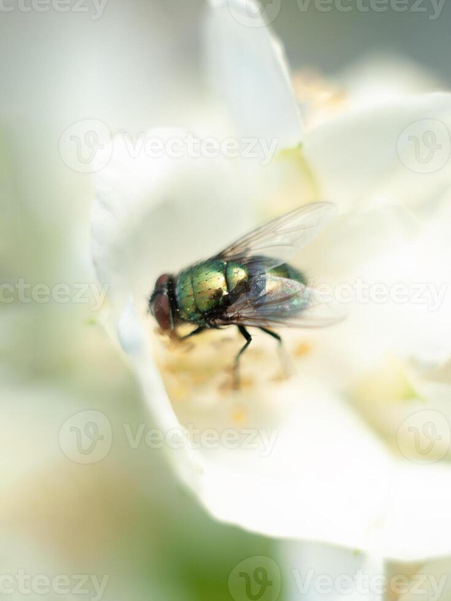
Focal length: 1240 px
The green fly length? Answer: 0.5 inches
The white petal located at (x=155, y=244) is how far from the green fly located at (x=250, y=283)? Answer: 0.2 inches
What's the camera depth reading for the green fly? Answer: 2.8 inches
